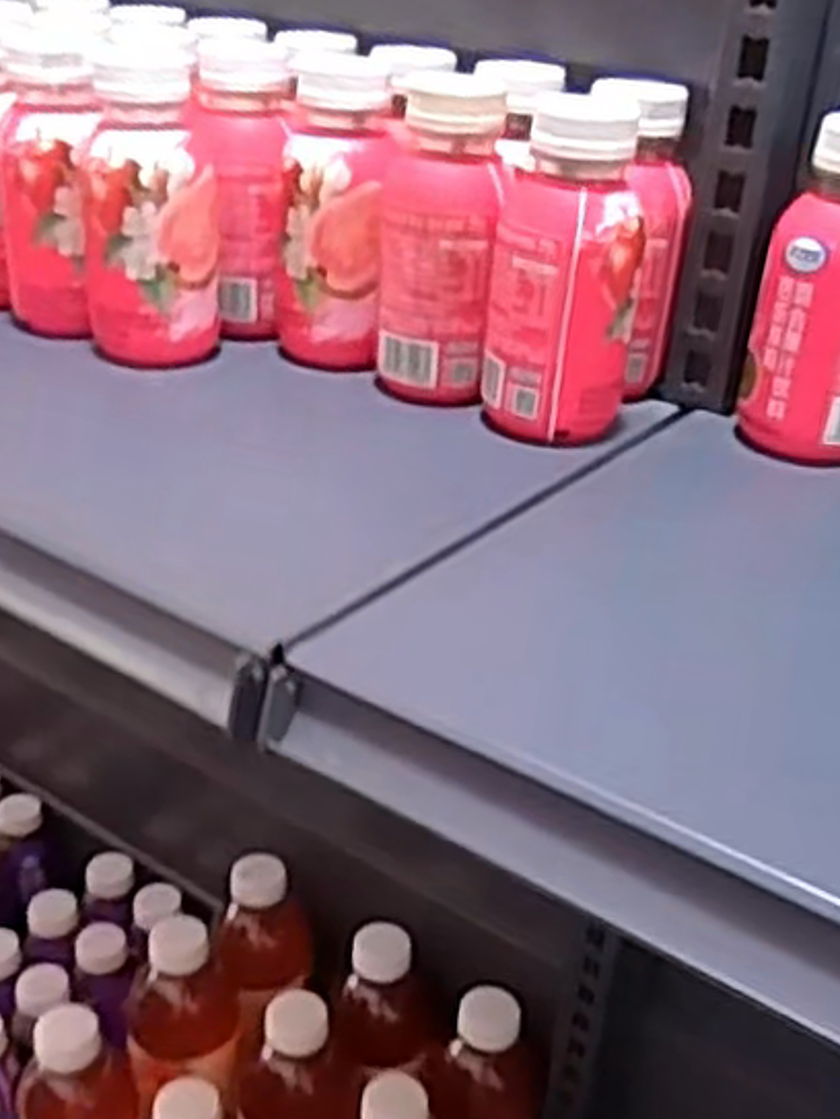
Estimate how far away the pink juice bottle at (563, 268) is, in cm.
49.9
